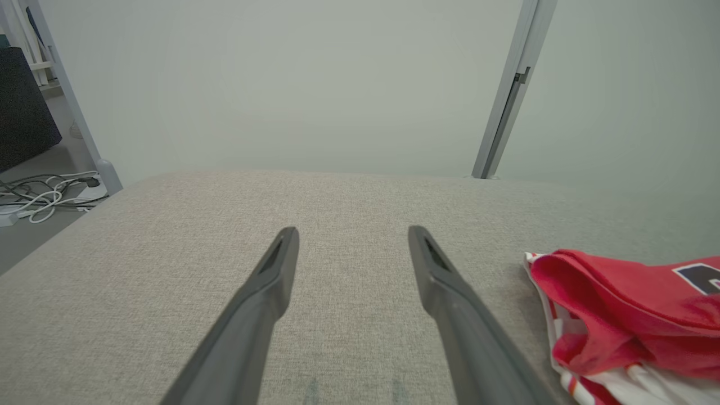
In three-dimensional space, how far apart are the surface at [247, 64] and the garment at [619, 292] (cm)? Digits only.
69.8
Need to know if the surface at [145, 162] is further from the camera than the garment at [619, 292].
yes
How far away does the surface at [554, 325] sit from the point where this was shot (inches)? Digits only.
7.2
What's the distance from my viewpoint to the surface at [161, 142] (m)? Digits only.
0.680
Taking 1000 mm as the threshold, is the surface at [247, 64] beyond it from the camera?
no
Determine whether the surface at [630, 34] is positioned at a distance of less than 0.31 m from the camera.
no
